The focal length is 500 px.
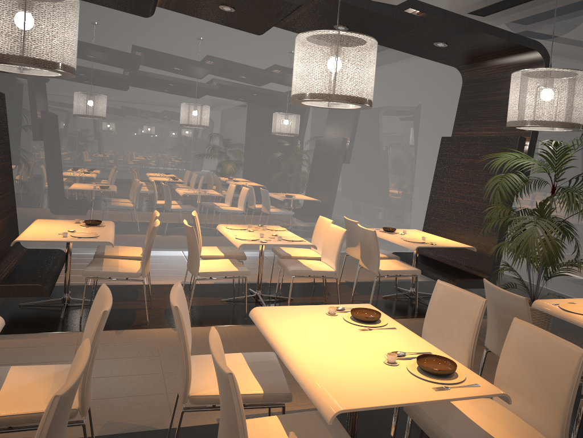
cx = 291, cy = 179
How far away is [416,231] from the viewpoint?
6455 mm

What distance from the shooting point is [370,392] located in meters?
1.91

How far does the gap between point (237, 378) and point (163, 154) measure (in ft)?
16.7

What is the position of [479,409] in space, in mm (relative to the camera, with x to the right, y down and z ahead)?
(890, 1086, 2381)

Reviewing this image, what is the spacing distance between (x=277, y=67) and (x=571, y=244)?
15.4ft

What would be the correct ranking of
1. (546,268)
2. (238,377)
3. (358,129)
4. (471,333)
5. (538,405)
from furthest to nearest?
(358,129) → (546,268) → (471,333) → (238,377) → (538,405)

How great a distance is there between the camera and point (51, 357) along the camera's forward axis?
3.63 meters

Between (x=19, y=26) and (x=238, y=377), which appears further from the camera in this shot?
(x=19, y=26)

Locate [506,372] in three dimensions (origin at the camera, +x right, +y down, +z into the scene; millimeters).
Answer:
(1046, 935, 2444)

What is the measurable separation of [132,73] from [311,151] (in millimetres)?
2870

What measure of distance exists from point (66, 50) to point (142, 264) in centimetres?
201

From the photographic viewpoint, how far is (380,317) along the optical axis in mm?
2718

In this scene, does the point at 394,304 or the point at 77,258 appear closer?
the point at 394,304

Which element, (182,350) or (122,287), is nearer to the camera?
(182,350)

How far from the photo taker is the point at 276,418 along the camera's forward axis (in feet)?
7.05

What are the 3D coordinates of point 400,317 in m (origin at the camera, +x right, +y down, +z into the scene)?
(1.12, 1.42, 5.17)

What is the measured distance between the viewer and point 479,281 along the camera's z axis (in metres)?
5.43

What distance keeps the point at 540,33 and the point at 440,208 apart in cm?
291

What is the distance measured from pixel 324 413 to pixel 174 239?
5.81m

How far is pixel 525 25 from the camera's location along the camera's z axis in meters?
7.30

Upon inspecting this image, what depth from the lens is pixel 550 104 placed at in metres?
4.26

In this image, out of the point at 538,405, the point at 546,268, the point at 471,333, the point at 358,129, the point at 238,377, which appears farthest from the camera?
the point at 358,129

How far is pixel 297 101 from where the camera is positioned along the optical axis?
3766 millimetres
